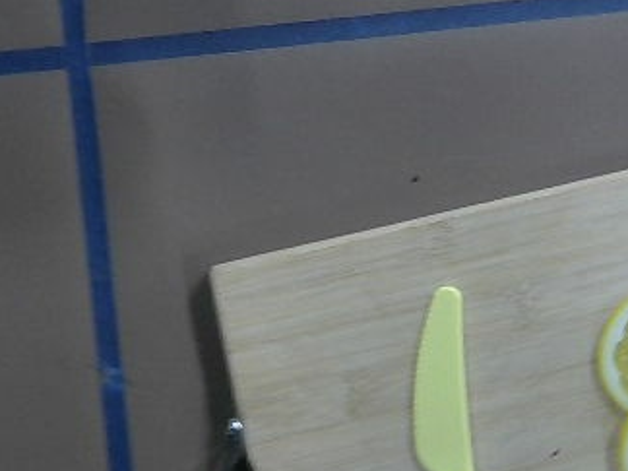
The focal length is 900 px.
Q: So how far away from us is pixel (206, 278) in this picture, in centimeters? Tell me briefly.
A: Relative to the camera, pixel (206, 278) sits at a depth of 38 centimeters.
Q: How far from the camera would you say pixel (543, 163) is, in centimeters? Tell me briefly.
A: In this image, the depth of pixel (543, 163) is roughly 40 centimeters.
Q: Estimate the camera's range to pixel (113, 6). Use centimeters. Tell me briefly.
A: The depth of pixel (113, 6) is 37 centimeters.
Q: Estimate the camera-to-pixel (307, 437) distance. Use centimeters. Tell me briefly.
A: The range from the camera to pixel (307, 437) is 37 centimeters.
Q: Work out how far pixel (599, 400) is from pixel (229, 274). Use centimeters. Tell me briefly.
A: Measured in 3D, the distance from pixel (599, 400) to pixel (229, 274) is 16 centimeters.
